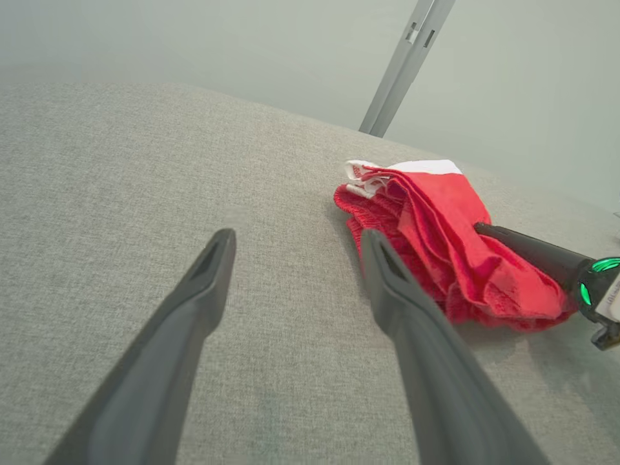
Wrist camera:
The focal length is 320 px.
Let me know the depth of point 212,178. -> Around 25.2 cm
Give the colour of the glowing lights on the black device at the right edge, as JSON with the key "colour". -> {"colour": "green"}
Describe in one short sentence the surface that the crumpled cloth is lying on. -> It is lying on a flat, grey surface with a fabric-like texture.
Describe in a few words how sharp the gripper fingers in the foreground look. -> blurry and out of focus
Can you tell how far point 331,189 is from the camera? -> Around 29.6 cm
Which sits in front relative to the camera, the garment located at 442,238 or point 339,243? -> The garment located at 442,238
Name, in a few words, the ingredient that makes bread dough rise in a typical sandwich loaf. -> yeast
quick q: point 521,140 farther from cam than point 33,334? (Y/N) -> Y
